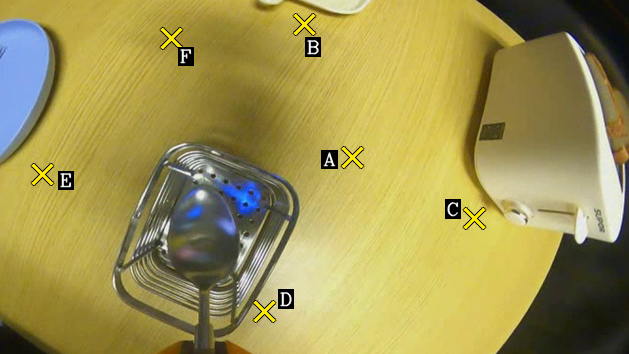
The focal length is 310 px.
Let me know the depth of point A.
~27.2 centimeters.
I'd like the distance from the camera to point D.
~24.4 centimeters.
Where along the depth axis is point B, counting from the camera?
~27.7 centimeters.
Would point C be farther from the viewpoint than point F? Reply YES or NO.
YES.
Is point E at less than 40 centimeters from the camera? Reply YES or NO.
YES.
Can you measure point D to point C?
~24.3 centimeters.
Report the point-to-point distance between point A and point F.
~20.6 centimeters.
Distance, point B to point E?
~30.2 centimeters.
